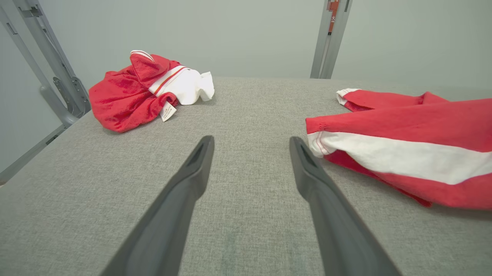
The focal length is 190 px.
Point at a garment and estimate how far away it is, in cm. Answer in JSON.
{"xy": [128, 97], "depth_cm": 27.8}
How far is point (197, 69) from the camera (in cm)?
72.6
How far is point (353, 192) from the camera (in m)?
0.181
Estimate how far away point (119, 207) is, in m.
0.177
